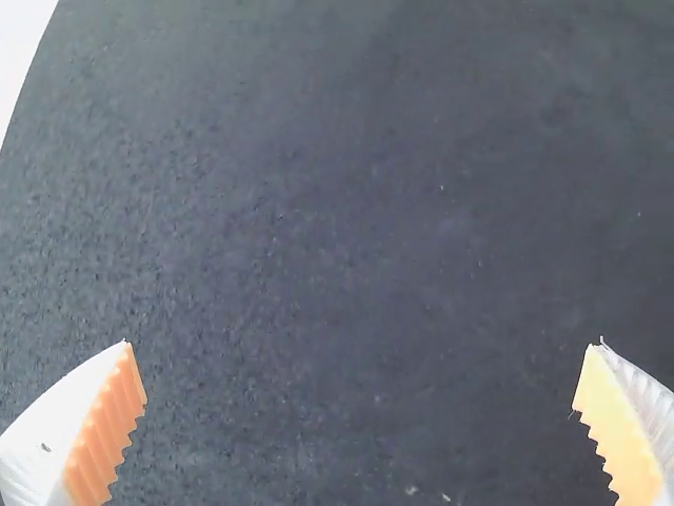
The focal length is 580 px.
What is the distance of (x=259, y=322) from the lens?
29.0cm

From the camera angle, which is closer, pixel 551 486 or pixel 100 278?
pixel 551 486

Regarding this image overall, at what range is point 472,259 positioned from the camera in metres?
0.297

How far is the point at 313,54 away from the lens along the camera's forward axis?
36.5 centimetres

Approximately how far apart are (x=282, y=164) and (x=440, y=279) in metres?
0.113

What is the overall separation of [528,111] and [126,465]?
30.8cm

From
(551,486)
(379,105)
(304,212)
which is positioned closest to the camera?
(551,486)

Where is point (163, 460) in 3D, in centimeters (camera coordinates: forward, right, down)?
(26.2, -10.0, 9.9)

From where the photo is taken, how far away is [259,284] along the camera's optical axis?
0.981ft

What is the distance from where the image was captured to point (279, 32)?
378mm

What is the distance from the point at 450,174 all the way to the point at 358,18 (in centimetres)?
14.6

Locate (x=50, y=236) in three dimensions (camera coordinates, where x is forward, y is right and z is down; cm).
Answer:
(32.1, -20.0, -1.7)

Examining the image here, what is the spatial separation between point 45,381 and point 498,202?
27.8 centimetres

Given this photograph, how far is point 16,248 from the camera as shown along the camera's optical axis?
320mm

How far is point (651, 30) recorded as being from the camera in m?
0.368

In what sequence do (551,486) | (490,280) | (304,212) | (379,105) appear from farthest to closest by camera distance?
1. (379,105)
2. (304,212)
3. (490,280)
4. (551,486)

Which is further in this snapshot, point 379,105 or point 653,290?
point 379,105

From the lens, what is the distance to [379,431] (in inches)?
10.40

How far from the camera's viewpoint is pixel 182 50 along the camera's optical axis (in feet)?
1.244

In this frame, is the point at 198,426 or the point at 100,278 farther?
the point at 100,278

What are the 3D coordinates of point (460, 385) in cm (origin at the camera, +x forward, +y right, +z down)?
(27.1, 4.7, 5.8)

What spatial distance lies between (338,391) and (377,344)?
0.030 metres

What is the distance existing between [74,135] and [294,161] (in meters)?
0.170
